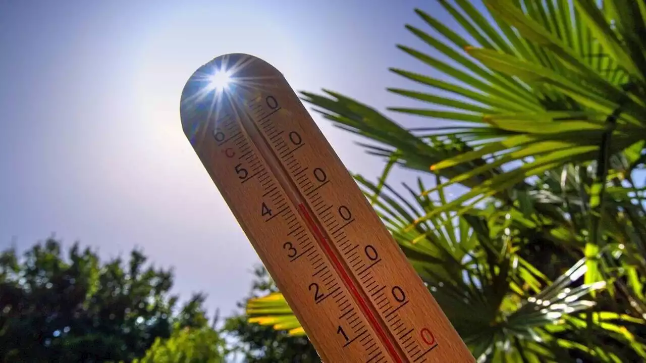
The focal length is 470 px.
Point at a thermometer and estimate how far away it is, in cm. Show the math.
Pixel: (309, 219)
Edge pixels: (201, 66), (413, 361)
Apparent size = √((413 - 201)² + (361 - 66)²) = 363 px
True size ≈ 12.5 cm
Distance from the camera = focal length × true size / apparent size = 470 × 12.5 / 363 = 16.2 cm
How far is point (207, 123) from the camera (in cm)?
17.3
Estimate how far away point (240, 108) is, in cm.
17.9
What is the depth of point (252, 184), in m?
0.17
